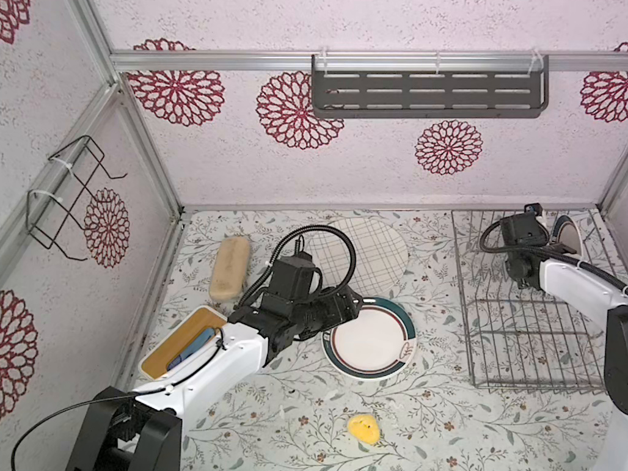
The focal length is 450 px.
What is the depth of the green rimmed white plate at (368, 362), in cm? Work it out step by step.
Endpoints: (330, 362), (406, 362)
Real span ≈ 15.5 cm
Span in the image = 406 - 330 = 76 px
Depth = focal length × real span / span in the image = 450 × 15.5 / 76 = 91.8 cm
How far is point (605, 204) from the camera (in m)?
1.264
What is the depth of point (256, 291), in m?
0.689
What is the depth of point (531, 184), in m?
1.236
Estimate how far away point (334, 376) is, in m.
0.933
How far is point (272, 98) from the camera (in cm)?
102.3
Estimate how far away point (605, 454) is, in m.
0.630
